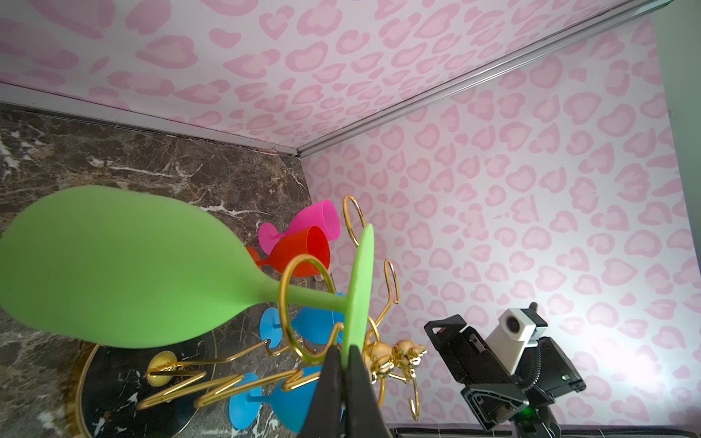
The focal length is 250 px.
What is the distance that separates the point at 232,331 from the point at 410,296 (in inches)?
23.85

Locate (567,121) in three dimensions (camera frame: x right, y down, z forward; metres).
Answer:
(0.596, -0.240, 0.644)

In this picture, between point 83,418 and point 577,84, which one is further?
point 577,84

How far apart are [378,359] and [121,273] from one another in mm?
171

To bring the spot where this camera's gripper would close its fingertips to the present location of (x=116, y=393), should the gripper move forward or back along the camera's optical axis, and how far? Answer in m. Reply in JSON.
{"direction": "forward", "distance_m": 0.166}

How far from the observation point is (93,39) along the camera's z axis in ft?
0.833

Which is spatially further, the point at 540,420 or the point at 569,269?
the point at 569,269

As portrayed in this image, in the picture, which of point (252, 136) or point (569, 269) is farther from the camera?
point (569, 269)

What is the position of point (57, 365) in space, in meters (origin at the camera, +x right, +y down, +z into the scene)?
(-0.278, 0.135, 0.240)

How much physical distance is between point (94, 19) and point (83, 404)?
1.150 feet

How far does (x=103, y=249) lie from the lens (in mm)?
106

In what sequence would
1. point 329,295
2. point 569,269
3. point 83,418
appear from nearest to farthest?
1. point 329,295
2. point 83,418
3. point 569,269

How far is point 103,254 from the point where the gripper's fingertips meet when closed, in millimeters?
109

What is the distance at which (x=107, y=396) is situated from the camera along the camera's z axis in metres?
0.253

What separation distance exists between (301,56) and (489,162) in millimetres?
599

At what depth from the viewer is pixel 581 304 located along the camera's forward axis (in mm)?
697

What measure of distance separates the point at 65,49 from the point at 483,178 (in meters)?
0.854

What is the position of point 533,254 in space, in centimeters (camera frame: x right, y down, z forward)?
(56.5, 9.9, 71.8)

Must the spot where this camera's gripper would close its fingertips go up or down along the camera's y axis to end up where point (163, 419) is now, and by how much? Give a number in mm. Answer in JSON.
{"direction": "down", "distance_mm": 174}

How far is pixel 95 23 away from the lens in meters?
0.239

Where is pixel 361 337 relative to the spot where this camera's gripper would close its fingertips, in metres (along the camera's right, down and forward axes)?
(0.009, -0.007, 0.004)

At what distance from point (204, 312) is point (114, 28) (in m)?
0.309

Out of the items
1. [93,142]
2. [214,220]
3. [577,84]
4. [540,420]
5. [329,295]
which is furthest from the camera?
[577,84]

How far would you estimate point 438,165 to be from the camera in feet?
2.491

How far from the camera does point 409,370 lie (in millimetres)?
191

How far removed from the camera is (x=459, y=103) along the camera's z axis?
0.712m

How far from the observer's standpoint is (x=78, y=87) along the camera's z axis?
0.304 meters
